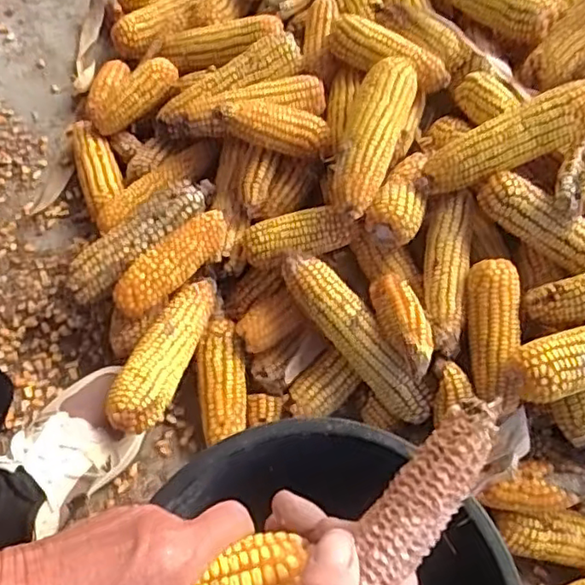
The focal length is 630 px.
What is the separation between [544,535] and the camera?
54.9cm

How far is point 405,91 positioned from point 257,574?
1.608 feet

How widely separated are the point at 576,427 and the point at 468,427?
32.8 cm

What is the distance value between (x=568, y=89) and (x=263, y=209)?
12.02 inches

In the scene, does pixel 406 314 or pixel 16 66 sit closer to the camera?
pixel 406 314

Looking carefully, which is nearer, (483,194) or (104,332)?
(483,194)

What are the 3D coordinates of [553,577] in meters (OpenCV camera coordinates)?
(0.240, 0.262, 0.575)

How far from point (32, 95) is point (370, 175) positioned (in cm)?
49.5

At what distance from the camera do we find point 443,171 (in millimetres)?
579

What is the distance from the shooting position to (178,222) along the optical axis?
62.7 cm

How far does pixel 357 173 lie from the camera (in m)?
0.578

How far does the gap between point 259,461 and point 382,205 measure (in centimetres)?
29.4

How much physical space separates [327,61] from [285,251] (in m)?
0.238

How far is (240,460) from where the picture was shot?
37.2 cm

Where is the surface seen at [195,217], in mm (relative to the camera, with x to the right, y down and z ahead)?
(-95, -73, 616)

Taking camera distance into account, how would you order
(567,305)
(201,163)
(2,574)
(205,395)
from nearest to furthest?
(2,574) < (567,305) < (205,395) < (201,163)

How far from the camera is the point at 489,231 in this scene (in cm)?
61.6

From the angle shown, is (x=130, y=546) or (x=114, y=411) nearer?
(x=130, y=546)

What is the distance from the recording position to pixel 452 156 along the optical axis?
1.887ft

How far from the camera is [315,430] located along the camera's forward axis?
1.234 ft

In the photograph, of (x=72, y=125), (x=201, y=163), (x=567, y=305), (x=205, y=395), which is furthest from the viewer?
(x=72, y=125)

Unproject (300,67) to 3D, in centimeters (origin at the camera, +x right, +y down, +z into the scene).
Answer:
(0.9, -25.0, 69.7)

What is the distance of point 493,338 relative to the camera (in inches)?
21.24
